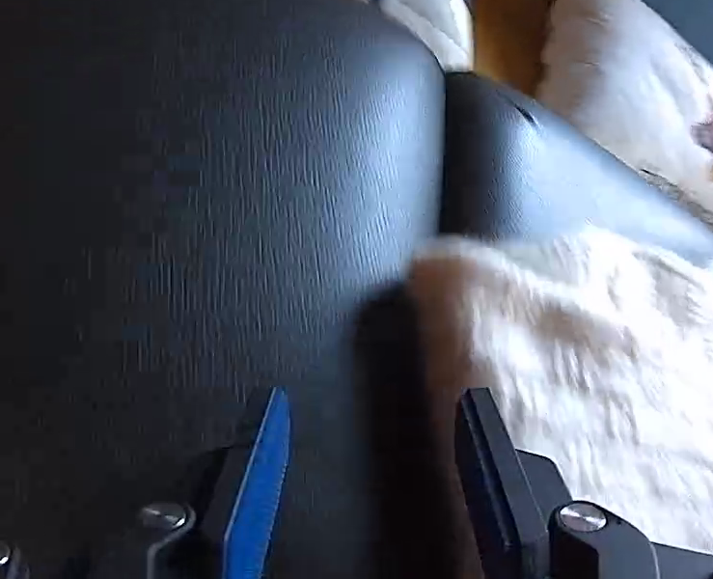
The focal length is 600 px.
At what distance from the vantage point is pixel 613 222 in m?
0.27

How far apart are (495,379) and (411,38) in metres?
0.18

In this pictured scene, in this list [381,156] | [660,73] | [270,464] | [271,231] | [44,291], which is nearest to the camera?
[270,464]

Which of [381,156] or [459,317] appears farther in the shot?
[381,156]

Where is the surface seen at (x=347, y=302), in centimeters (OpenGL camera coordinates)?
(-0.3, -0.4, -17.4)

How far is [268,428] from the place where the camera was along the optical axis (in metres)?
0.11

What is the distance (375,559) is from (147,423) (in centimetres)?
6.7

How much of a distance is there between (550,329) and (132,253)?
0.375 feet

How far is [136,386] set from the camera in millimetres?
134

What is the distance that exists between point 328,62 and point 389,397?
12.9cm

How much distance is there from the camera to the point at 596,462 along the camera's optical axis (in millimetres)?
140

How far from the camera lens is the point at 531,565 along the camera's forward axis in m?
0.07

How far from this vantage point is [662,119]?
23.18 inches

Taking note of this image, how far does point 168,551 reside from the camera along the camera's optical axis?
7.4 cm

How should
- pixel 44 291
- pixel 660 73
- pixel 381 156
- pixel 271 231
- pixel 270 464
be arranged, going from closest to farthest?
1. pixel 270 464
2. pixel 44 291
3. pixel 271 231
4. pixel 381 156
5. pixel 660 73

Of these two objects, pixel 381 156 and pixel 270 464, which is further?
pixel 381 156

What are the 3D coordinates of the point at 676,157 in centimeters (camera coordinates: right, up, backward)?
(37.0, 14.7, -59.9)

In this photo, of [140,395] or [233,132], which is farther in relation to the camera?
[233,132]

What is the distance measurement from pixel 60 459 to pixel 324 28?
7.40 inches

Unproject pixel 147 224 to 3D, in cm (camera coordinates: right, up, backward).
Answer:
(-5.7, 1.7, -15.2)

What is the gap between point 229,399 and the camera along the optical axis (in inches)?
5.67

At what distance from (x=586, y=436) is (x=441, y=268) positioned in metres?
0.06

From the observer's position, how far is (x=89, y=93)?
0.16 meters
